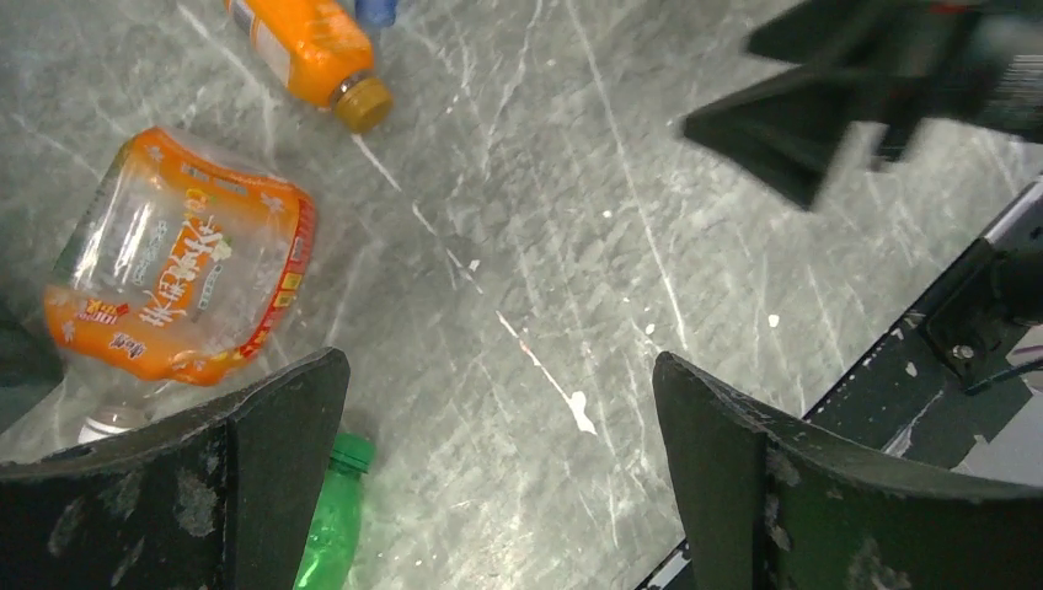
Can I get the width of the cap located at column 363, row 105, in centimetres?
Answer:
3.7
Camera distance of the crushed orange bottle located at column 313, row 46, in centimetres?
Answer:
34.0
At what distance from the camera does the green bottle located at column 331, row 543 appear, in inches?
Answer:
12.4
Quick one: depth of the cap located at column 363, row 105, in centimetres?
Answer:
35.7
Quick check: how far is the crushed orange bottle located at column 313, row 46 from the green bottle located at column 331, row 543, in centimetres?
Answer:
31.2
